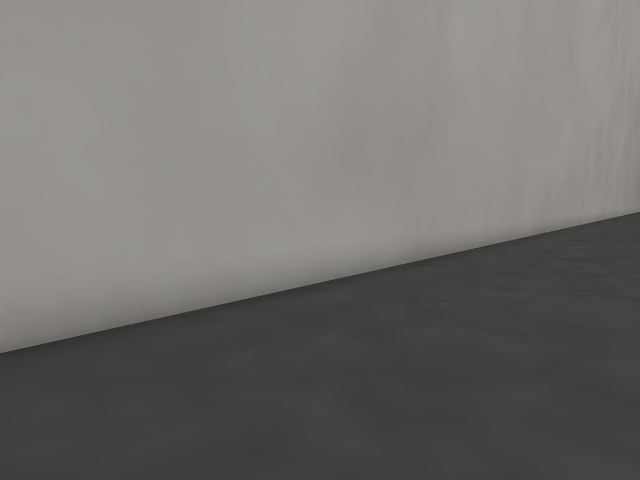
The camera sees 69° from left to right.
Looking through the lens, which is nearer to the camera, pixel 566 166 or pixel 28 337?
pixel 28 337

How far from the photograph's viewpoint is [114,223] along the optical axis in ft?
1.058

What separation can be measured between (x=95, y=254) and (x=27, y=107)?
0.099 m

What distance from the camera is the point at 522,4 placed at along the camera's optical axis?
100.0cm

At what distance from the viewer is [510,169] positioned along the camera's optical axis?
103.4cm

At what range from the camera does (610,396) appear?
23.8 cm

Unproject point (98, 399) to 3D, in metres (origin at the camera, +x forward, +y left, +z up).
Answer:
(0.218, 0.104, -0.075)

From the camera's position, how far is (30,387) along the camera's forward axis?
0.752 ft

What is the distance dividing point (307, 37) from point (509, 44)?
66.6 centimetres

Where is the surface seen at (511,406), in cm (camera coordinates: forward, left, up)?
(22.3, -9.2, -8.0)

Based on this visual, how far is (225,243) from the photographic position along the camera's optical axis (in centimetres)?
40.3

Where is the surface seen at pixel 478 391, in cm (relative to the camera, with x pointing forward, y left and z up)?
(23.9, -8.2, -7.8)

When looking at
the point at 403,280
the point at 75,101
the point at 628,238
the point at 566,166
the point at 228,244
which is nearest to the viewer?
the point at 75,101

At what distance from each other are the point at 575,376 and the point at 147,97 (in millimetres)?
332

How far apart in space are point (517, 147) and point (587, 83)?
0.874m

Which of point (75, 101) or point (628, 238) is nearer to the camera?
point (75, 101)

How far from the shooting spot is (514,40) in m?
0.978

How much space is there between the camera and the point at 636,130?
3316 millimetres

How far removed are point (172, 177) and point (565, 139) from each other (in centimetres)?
144.3

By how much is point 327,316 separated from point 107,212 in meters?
0.181

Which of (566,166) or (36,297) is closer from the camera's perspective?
(36,297)

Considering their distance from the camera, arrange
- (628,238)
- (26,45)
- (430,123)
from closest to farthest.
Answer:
(26,45) → (430,123) → (628,238)

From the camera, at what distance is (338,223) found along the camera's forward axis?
533 millimetres
